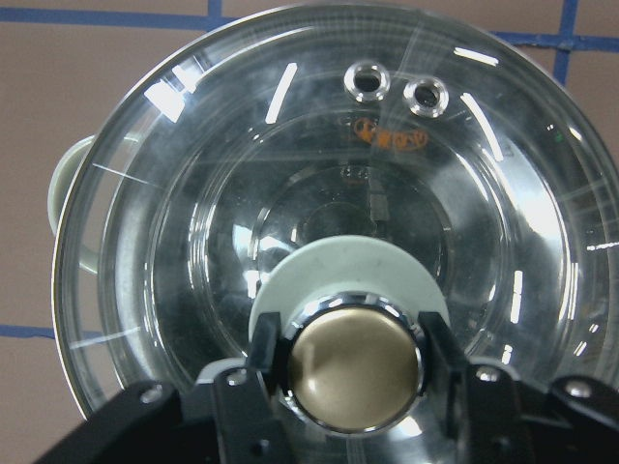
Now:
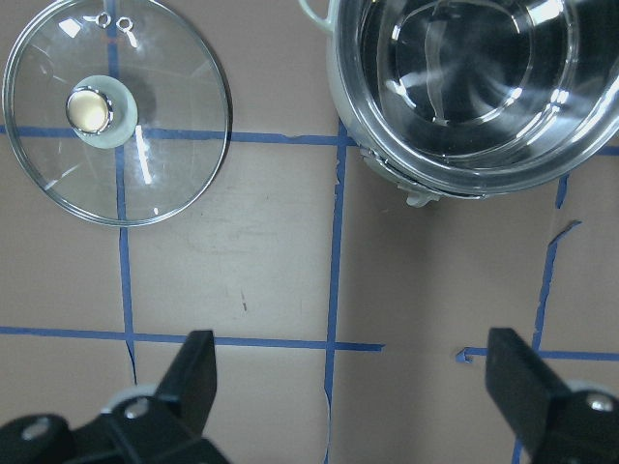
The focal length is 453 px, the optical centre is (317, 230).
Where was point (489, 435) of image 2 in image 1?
out of view
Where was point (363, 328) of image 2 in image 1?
out of view
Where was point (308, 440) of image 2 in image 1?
out of view
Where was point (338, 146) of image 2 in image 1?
hidden
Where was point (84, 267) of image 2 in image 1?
out of view
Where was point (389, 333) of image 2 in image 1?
out of view
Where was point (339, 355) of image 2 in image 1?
out of view
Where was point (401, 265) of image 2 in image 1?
out of view
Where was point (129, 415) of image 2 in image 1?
on the gripper
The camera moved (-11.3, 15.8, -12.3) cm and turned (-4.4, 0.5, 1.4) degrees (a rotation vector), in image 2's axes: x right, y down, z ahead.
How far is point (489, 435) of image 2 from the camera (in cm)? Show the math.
Same point in image 1: out of view, so can't triangulate
Estimated depth ≈ 55.3 cm
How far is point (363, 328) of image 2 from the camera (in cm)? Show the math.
Same point in image 1: out of view, so can't triangulate
Estimated depth ≈ 52.4 cm
